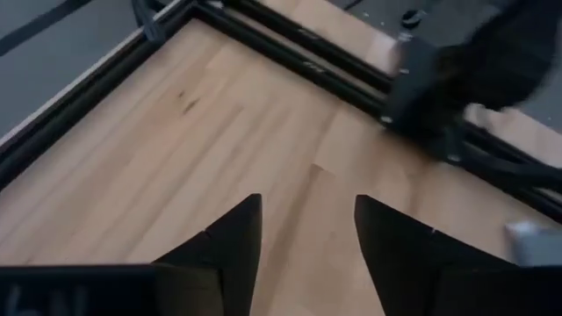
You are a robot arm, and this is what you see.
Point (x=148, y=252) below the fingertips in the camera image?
Yes.
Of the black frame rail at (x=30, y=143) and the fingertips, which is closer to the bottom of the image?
The fingertips are nearer the bottom of the image than the black frame rail at (x=30, y=143).
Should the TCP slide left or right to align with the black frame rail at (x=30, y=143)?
Left!
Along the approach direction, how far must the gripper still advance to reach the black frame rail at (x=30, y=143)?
17.0 centimetres from the fingertips.
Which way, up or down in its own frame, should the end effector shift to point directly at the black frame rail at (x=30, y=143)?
Move down.
